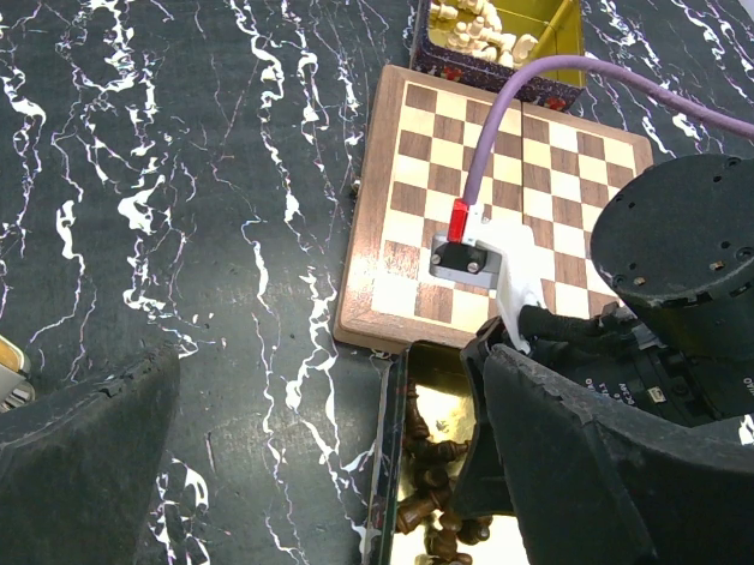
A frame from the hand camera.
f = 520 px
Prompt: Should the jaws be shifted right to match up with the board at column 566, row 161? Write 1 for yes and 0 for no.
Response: 1

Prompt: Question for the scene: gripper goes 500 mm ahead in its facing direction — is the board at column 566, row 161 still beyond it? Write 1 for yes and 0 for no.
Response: 0

